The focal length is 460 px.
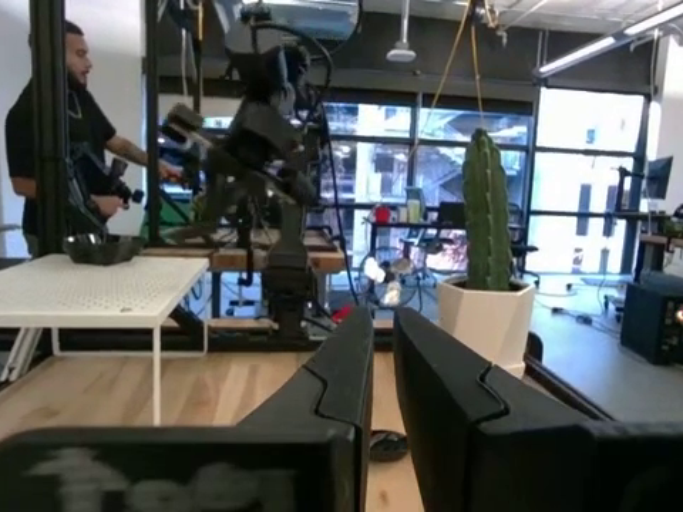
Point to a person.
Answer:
(74,114)

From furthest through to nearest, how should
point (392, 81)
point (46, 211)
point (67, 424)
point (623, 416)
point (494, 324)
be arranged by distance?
point (392, 81), point (623, 416), point (46, 211), point (494, 324), point (67, 424)

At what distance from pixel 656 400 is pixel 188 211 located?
2685mm

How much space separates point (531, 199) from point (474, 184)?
14.751ft

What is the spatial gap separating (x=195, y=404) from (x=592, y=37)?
5355 mm

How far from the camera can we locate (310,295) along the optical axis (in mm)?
775

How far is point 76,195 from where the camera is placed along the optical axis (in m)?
0.72

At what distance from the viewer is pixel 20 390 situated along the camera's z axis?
58.5 cm

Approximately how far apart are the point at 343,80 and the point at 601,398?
349.7 centimetres

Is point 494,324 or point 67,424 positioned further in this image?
point 494,324

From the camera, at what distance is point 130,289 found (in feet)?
1.64

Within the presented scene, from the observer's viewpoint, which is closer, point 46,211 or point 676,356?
point 46,211

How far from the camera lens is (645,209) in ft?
12.19

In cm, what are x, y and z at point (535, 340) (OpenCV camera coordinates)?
(32.6, 14.2, 77.3)

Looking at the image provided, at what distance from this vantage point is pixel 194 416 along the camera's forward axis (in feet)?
1.78

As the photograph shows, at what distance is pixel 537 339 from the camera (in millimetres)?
776

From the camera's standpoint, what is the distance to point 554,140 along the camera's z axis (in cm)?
469.2

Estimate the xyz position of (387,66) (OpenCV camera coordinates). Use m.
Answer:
(0.453, -1.857, 4.510)
